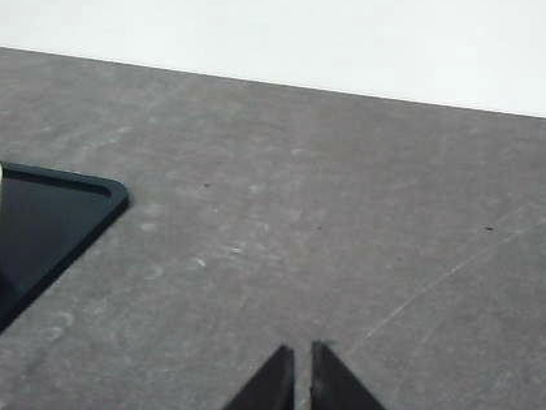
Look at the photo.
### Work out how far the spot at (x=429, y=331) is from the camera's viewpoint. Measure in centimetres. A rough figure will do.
34 cm

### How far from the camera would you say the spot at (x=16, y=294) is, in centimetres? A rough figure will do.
34 cm

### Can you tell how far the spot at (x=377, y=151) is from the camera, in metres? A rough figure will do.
0.57 m

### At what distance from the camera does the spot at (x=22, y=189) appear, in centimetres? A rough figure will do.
45 cm

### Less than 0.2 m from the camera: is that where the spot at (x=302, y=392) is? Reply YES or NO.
NO

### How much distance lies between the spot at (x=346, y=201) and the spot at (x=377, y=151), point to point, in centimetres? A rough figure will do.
11 cm

